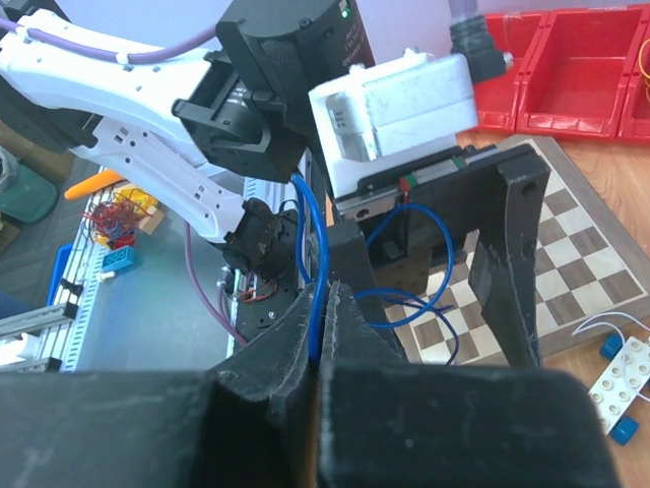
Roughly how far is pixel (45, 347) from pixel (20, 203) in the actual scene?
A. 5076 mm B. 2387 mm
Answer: B
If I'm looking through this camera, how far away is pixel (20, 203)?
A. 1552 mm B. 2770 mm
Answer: B
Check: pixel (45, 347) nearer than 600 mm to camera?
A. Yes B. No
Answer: B
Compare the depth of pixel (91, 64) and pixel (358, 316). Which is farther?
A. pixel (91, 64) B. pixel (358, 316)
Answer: A
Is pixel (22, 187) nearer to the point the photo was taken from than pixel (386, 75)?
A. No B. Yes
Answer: A
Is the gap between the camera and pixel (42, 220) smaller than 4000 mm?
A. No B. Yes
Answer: B
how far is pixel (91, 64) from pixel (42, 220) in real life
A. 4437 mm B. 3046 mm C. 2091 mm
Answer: B
